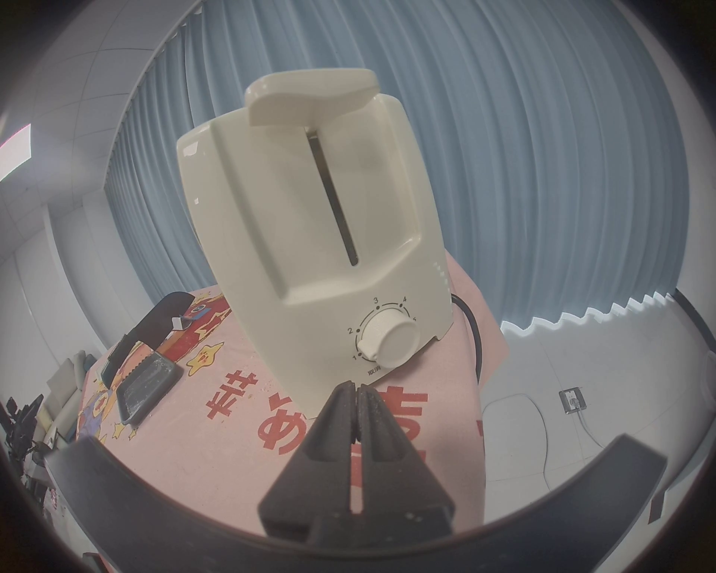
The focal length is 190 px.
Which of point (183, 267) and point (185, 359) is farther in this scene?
point (183, 267)

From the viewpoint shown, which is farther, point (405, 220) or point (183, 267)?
point (183, 267)

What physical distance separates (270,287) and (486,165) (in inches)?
34.84

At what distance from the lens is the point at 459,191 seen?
68.7cm

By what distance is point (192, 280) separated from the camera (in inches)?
56.99

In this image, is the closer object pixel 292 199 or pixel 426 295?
pixel 292 199

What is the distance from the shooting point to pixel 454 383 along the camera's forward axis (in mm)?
101

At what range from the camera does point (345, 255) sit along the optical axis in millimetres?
88

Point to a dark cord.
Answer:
(477, 337)

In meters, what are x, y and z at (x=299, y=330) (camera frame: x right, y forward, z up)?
(-0.026, 0.083, -0.020)

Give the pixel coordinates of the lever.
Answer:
(314, 94)

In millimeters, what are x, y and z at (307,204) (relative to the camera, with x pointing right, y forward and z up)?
(-21, 75, 34)

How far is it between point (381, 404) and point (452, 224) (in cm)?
85.6

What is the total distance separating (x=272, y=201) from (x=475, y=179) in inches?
33.88

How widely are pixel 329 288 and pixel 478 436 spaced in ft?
0.34

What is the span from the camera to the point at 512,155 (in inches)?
19.91

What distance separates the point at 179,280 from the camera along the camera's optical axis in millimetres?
1559

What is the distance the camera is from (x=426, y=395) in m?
0.10

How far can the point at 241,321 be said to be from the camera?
0.07 m

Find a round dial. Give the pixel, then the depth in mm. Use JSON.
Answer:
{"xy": [388, 336], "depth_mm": 86}
